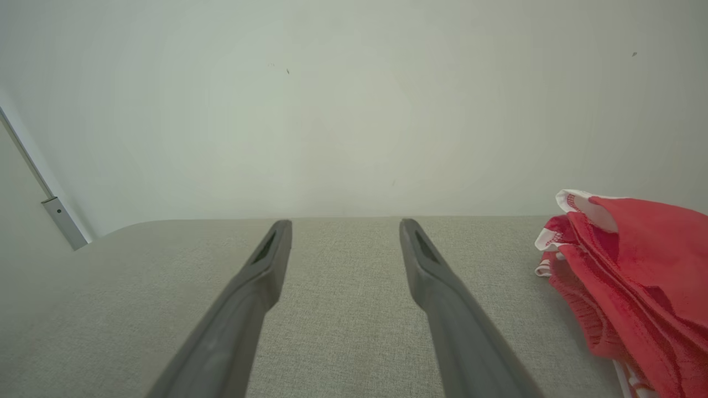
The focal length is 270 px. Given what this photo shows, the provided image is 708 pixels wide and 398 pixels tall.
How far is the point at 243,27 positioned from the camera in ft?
1.592

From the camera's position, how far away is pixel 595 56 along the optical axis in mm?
382

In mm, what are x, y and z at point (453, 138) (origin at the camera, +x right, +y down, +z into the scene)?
(179, -108, 483)

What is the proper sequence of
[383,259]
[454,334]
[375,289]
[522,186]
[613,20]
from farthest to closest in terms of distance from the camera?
[522,186], [613,20], [383,259], [375,289], [454,334]

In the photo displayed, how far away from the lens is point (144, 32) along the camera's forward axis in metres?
0.530

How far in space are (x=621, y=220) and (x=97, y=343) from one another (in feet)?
1.512

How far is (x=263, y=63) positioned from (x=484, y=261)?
49.6cm

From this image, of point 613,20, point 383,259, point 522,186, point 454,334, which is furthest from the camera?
point 522,186

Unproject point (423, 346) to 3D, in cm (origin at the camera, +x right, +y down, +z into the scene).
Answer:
(5.5, 11.5, 20.9)

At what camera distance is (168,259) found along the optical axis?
378 millimetres

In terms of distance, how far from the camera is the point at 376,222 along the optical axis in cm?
40.6

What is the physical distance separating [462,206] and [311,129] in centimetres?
33.4

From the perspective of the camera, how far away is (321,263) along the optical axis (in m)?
0.322

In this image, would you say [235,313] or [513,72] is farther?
[513,72]

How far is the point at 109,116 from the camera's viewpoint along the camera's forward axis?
0.649 metres

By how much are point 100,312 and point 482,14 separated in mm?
638

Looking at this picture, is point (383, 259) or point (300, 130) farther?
point (300, 130)

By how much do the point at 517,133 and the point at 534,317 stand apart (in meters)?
0.339

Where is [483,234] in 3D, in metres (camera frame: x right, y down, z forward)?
(0.164, 0.044, 0.341)

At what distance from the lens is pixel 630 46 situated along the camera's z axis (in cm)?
36.6

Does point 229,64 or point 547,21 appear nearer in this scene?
point 547,21

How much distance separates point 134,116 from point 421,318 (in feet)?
2.501

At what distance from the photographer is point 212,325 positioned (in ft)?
0.212
